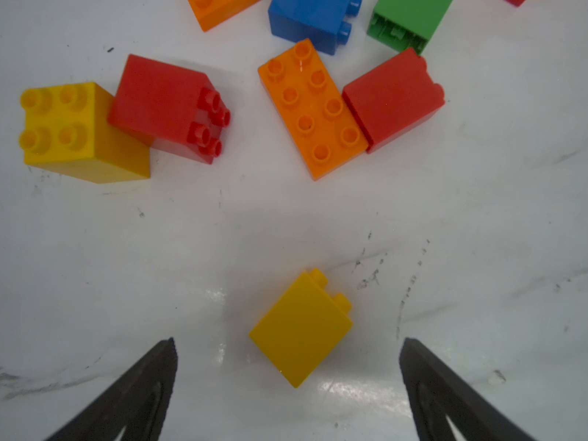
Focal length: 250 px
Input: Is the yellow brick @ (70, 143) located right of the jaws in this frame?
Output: No.
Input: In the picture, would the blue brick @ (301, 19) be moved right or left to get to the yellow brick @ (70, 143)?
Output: left
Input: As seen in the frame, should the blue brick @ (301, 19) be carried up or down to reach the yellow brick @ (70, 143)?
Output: down
